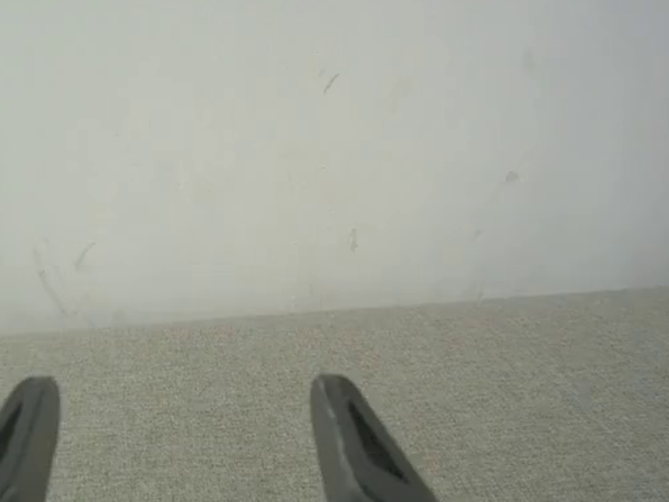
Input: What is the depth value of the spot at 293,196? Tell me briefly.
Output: Roughly 53 cm.
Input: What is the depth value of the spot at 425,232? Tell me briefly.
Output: Roughly 58 cm.
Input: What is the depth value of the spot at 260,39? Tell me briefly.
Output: Roughly 46 cm.
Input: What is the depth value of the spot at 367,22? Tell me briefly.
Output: Roughly 47 cm.
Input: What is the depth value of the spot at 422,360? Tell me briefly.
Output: Roughly 35 cm.
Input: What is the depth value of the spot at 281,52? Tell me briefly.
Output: Roughly 47 cm.
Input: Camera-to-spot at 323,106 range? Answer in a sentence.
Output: It's 49 cm away.
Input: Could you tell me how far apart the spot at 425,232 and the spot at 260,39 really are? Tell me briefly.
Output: Around 22 cm, point to point.
